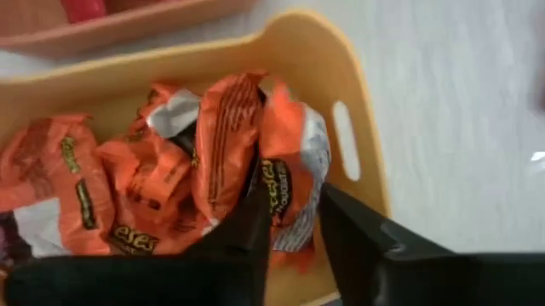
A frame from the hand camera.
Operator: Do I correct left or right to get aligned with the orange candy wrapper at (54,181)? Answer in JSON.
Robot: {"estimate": "left"}
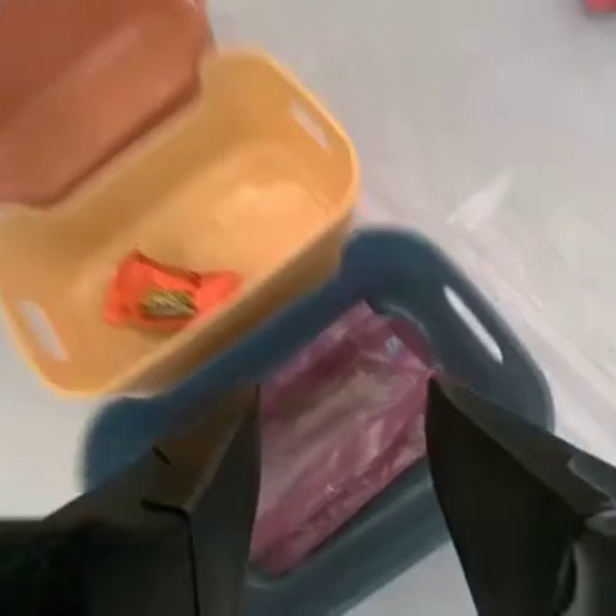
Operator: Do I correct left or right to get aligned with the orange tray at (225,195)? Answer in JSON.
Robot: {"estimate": "left"}
